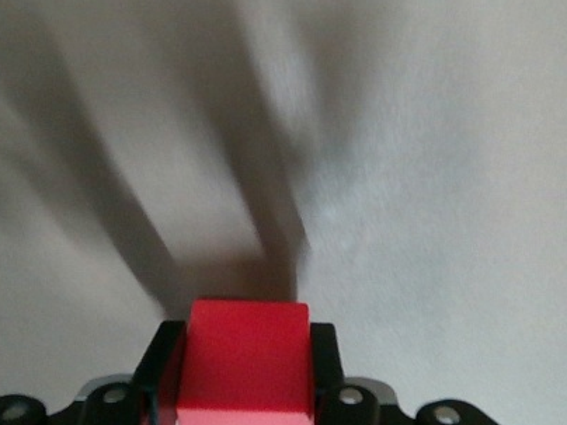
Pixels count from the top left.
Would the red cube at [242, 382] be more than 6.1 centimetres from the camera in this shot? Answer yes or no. yes
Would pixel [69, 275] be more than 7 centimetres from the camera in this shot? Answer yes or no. yes
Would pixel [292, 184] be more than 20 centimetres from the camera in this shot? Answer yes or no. no
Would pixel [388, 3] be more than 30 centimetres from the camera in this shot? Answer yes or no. no
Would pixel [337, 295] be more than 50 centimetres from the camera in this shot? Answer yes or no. no
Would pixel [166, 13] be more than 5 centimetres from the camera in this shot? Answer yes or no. yes
